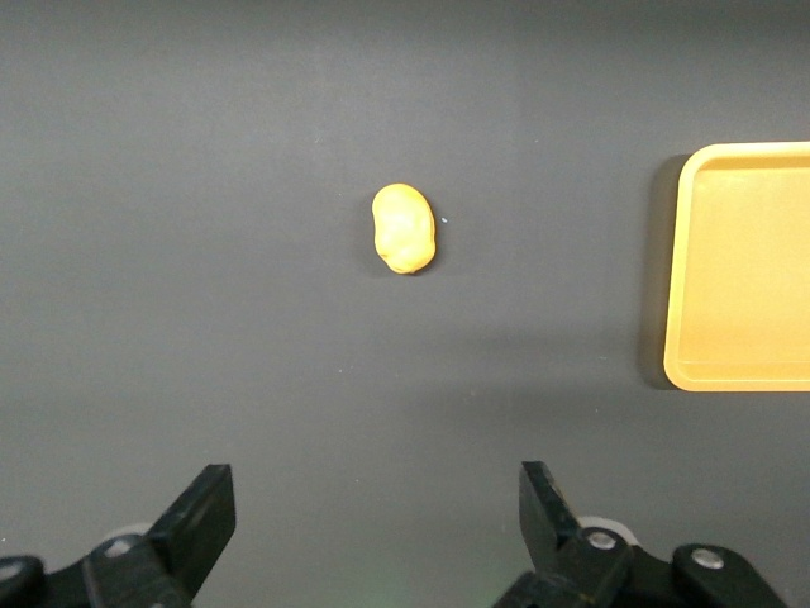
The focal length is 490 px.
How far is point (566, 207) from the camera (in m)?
0.537
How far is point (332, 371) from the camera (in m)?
0.591
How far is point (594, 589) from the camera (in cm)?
8.7
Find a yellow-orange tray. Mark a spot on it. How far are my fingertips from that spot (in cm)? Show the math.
Where the fingertips would meet: at (378, 495), depth ~ 16.4 cm
Yellow-orange tray: at (738, 322), depth ~ 54.6 cm
Forward = object depth - fingertip depth = 54.6 - 16.4 = 38.2 cm
Right of the fingertips ~ 38.1 cm
Down from the fingertips ~ -4.8 cm
Distance = sqrt(forward**2 + right**2 + down**2) = sqrt(38.2**2 + 38.1**2 + (-4.8)**2) = 54.2 cm
